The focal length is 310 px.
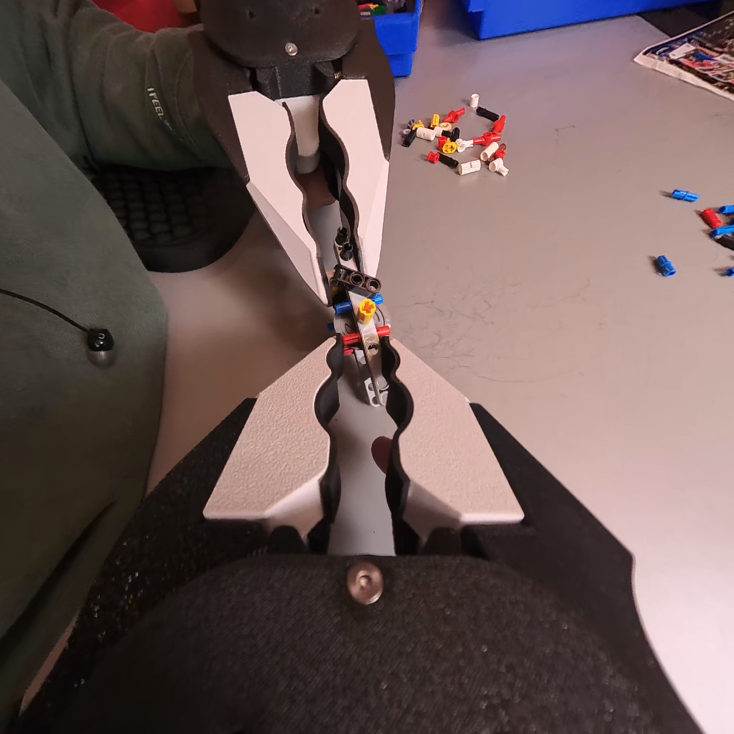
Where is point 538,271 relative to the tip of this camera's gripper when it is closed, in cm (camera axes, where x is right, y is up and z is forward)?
(11.8, 5.1, 5.9)

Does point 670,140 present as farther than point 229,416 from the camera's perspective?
Yes

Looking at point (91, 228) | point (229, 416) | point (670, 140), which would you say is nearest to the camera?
point (229, 416)

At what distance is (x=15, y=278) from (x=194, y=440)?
11.8 cm

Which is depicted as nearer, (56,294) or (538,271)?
(56,294)

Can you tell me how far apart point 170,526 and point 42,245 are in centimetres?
20.3

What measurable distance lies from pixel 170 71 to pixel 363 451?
0.305 metres

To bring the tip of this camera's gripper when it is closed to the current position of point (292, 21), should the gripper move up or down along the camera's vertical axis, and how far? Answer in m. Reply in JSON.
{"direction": "up", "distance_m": 0.146}

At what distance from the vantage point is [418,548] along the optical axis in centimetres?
14.8

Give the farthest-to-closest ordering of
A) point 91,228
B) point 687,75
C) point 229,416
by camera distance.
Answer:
1. point 687,75
2. point 91,228
3. point 229,416

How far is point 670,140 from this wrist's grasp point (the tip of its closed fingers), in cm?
31.8

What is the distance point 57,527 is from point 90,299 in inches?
4.94

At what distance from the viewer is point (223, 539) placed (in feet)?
0.194

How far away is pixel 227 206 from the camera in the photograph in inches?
10.00

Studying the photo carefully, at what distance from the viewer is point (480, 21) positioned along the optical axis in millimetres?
345

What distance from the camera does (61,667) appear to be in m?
0.044

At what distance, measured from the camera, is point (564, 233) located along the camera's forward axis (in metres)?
0.223

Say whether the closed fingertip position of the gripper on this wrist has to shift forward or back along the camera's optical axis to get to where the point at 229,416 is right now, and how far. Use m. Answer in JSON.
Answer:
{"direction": "back", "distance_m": 0.065}

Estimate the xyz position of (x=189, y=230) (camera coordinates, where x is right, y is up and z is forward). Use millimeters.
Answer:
(-140, 107, 242)

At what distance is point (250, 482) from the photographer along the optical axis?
0.069 m

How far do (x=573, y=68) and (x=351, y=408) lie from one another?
416 mm

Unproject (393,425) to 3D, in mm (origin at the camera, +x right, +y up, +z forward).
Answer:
(15, -34, 177)

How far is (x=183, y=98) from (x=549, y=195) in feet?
0.945

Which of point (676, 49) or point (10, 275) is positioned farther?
point (676, 49)

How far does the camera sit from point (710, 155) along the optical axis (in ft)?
0.787

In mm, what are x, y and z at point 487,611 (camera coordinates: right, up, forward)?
(18, -37, 46)

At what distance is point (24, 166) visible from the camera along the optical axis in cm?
17.5
